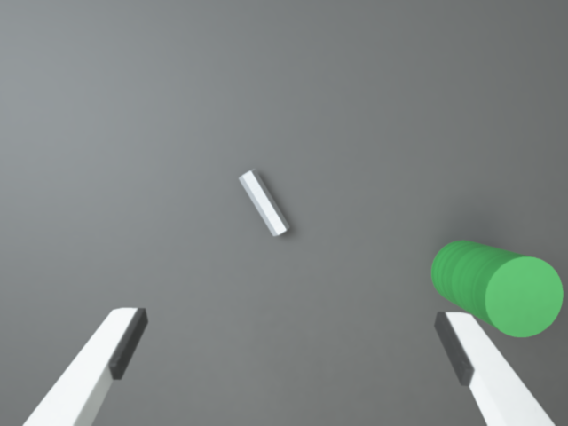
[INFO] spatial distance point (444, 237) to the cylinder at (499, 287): 1.9 inches
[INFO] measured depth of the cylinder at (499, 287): 6.1 inches
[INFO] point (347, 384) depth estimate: 8.0 inches
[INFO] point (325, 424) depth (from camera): 8.0 inches
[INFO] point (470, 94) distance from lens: 7.7 inches
